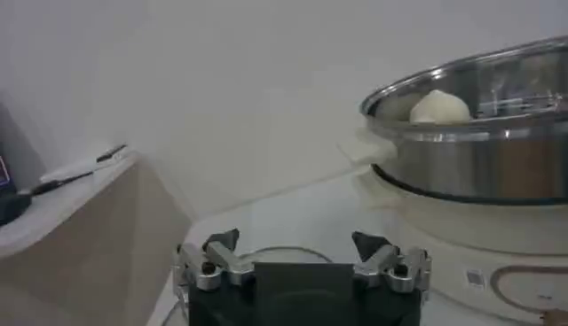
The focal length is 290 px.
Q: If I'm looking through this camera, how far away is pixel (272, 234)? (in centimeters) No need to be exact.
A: Around 58 cm.
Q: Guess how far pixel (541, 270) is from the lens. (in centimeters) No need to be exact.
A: Somewhere near 26 cm.
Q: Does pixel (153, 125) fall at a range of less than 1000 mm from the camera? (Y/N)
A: Y.
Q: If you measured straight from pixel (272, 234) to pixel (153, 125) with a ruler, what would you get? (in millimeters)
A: Roughly 361 mm.
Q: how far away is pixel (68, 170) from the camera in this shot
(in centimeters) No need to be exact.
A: Roughly 61 cm.
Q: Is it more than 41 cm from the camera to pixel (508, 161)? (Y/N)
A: N.
